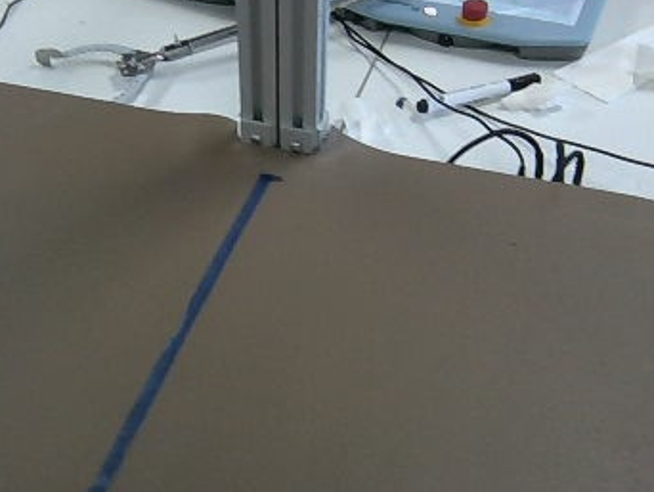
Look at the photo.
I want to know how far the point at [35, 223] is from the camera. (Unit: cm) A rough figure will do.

63cm

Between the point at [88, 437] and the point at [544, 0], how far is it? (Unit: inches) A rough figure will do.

31in

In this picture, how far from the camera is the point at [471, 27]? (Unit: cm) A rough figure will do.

100cm

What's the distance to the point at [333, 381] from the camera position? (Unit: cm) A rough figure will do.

53cm

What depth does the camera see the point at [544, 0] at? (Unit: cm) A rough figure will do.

105cm

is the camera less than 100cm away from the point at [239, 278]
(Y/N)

Y

